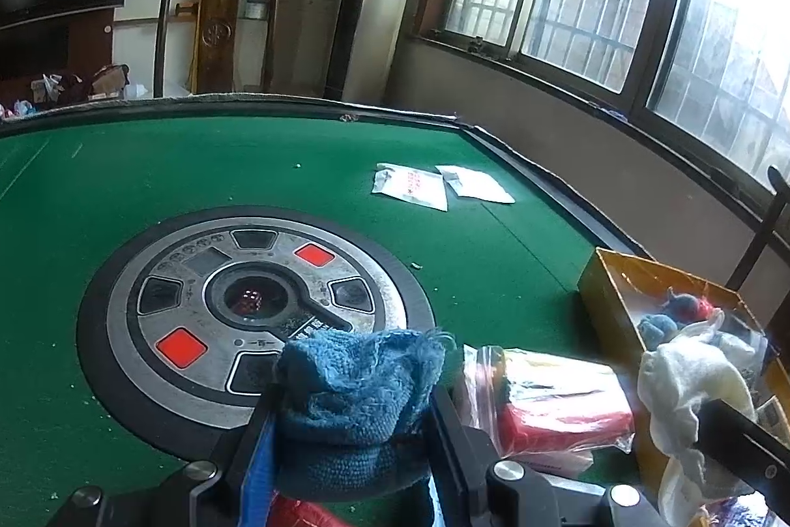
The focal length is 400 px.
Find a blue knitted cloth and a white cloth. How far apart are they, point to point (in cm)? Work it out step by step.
Blue knitted cloth: pixel (357, 394), depth ≈ 9.6 cm
White cloth: pixel (686, 374), depth ≈ 9.2 cm
Gap in the image plane ≈ 10.3 cm
Depth gap = 9.6 − 9.2 = 0.4 cm
Distance = √(gap in the image plane² + depth gap²) = √(10.3² + 0.4²) = 10.3 cm
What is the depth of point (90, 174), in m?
0.332
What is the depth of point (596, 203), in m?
1.057
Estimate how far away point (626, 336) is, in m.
0.232
